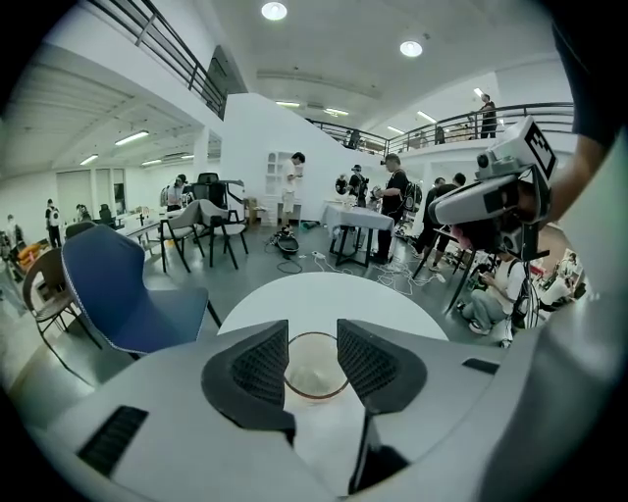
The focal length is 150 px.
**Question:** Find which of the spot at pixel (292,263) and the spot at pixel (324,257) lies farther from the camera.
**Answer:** spot at pixel (324,257)

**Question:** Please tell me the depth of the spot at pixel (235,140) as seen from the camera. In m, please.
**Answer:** 3.84

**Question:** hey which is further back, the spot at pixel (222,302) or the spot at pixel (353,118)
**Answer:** spot at pixel (353,118)

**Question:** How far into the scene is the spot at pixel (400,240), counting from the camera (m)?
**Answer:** 4.31

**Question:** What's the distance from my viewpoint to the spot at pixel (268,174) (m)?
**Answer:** 4.25

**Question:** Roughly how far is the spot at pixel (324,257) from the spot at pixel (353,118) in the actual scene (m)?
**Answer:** 10.15

